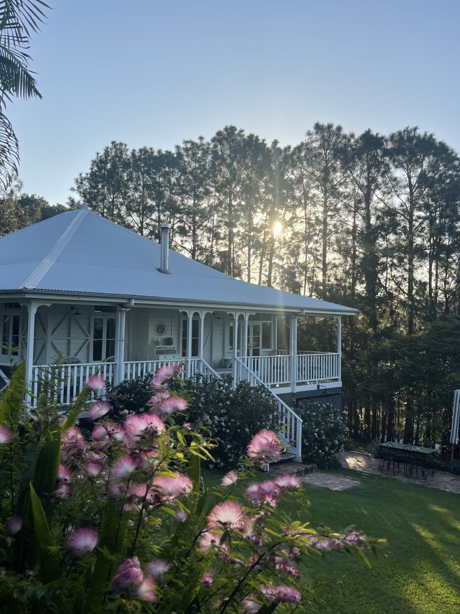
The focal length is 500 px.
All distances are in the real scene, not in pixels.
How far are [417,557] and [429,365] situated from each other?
1308 cm

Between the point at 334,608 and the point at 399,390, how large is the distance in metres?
16.6

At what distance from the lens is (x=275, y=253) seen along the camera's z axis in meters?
32.6

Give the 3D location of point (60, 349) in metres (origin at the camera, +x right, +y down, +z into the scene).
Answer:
(-4.80, 1.19, 14.02)

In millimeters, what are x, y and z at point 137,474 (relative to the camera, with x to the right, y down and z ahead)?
(-293, 528, 1589)

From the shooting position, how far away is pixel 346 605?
5506 millimetres

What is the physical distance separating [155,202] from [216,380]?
23256mm

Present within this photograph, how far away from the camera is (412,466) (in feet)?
48.7

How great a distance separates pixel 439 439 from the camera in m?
22.0

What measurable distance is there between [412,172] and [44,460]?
29.3 meters

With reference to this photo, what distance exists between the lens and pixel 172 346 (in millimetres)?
16518

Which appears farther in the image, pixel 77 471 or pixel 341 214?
pixel 341 214

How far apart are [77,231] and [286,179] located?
1902 centimetres

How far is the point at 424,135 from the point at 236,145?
11770 mm

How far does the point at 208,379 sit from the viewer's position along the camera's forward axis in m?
13.8

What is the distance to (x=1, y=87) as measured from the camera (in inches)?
275

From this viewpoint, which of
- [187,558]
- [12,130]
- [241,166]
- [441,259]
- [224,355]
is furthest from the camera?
[241,166]

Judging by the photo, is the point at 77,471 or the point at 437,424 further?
the point at 437,424

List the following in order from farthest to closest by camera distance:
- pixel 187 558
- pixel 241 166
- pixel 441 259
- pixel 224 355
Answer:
pixel 241 166
pixel 441 259
pixel 224 355
pixel 187 558

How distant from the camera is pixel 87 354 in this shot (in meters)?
14.4

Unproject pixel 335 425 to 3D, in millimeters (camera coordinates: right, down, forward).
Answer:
(3024, 3378, 14526)

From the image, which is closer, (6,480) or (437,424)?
(6,480)

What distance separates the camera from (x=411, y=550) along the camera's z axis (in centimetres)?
755
